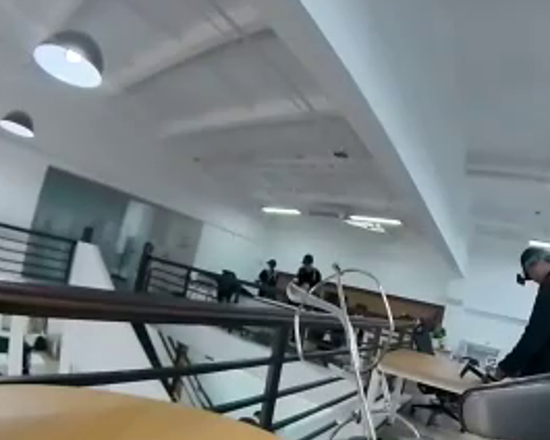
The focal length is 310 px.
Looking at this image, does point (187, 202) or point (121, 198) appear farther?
point (187, 202)

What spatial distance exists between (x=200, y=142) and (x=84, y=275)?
10.504 feet

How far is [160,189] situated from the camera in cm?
667.0

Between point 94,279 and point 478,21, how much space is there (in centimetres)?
556.9

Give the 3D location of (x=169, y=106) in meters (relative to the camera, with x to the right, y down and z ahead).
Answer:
(-1.877, -1.979, 5.652)

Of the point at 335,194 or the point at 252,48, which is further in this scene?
the point at 335,194

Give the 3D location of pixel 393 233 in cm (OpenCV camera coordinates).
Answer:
(245.5, 23.3, 629.2)

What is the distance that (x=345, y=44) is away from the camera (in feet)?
4.588

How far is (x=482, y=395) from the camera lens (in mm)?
113

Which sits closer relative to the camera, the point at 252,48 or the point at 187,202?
the point at 252,48

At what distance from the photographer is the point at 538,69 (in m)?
2.266

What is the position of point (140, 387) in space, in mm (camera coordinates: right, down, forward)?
(-1578, 1741, 3188)

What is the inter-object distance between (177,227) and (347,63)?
6261 mm

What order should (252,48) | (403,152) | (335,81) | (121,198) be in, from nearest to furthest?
(335,81), (403,152), (252,48), (121,198)

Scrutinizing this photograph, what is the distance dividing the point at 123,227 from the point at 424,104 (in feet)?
18.875

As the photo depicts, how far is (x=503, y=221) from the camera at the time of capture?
5.267 m

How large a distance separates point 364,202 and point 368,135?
4676mm

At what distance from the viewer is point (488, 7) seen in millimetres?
2044

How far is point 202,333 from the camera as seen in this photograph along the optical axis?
491.6cm

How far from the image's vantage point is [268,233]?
7.990 metres

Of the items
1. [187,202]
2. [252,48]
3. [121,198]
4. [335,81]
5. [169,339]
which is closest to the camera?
[335,81]

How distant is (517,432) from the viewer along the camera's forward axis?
9.3 centimetres

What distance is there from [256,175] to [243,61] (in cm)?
330.1
